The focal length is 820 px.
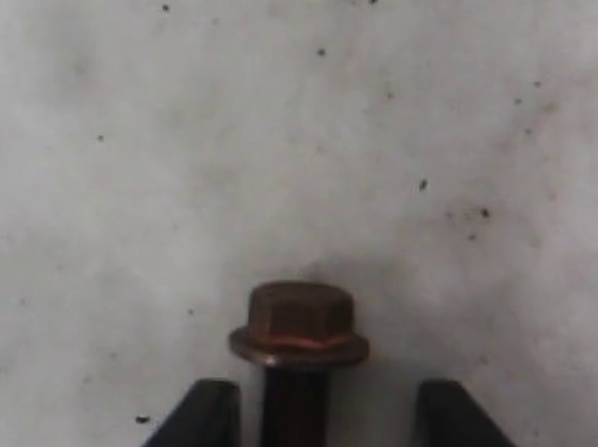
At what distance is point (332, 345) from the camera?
11.1 centimetres

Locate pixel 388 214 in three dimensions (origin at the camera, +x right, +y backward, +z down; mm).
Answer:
(13, -122, -1)

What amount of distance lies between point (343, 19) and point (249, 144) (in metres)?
0.024

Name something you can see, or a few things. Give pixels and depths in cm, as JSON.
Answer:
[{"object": "rusty hex-head bolt", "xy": [292, 441], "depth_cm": 11.6}]

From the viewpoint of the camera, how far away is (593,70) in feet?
0.378

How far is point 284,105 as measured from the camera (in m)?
0.125

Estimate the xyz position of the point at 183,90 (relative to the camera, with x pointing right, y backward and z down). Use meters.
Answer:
(-0.018, -0.128, -0.021)

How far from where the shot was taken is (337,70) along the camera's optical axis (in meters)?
0.123

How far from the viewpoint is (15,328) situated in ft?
0.443

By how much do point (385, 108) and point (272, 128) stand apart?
0.057 ft

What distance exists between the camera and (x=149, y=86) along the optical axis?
12.9 cm

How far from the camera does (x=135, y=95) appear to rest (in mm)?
130

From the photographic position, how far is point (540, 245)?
4.63 inches

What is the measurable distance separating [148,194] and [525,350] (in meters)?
0.062

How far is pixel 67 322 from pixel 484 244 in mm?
67
